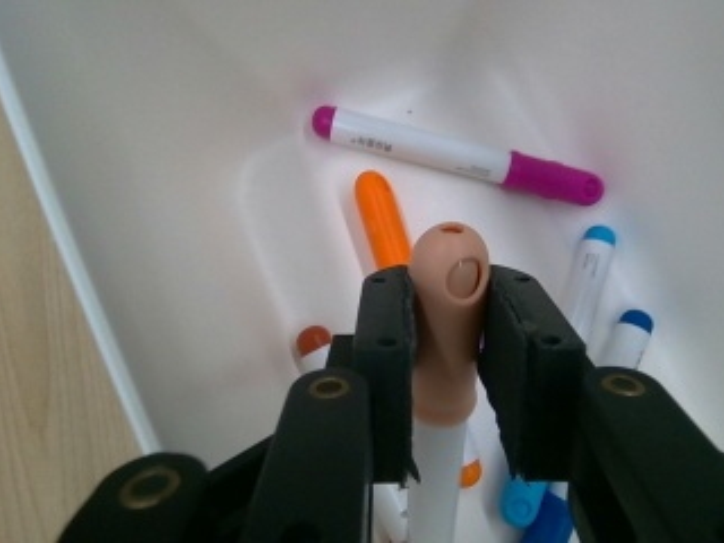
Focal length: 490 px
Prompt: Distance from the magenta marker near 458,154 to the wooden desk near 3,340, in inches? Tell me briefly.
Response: About 8.0 inches.

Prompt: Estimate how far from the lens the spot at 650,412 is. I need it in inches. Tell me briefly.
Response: It's 2.4 inches away.

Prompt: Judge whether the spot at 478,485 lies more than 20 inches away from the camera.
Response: no

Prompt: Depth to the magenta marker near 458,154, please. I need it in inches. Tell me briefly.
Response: Looks like 8.6 inches.

